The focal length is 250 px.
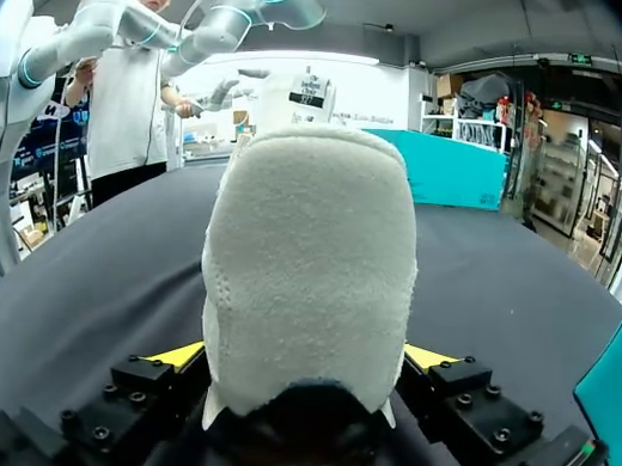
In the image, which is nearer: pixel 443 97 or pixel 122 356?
pixel 122 356

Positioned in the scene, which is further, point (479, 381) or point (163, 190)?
point (163, 190)

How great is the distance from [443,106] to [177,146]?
461.6 cm

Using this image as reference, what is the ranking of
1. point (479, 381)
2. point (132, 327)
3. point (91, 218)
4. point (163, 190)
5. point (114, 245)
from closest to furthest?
1. point (479, 381)
2. point (132, 327)
3. point (114, 245)
4. point (91, 218)
5. point (163, 190)

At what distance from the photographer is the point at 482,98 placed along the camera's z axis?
2.437m

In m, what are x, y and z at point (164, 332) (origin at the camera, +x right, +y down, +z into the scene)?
(-0.099, 0.066, 0.139)

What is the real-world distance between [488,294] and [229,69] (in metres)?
1.680

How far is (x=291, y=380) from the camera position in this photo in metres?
0.057

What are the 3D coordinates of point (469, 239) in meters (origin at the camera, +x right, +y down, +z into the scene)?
(0.231, 0.005, 0.315)

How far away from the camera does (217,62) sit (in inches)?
146.51

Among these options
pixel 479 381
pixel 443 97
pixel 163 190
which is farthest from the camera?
pixel 443 97

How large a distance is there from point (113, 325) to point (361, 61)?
208.95 inches

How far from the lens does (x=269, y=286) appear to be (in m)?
0.057

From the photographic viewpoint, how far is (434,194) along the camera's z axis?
45.8cm

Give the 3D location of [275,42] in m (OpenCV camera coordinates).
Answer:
(-0.622, -3.639, 3.714)

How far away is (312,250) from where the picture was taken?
5.8 centimetres

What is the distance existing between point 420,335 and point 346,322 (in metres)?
0.125

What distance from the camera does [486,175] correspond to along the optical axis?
45.2cm

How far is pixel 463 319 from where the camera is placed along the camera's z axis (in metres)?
0.163

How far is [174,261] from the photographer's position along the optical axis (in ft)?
0.746

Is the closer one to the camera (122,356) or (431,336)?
(122,356)

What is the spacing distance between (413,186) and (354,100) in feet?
14.995

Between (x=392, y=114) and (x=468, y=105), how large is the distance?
69.10 inches
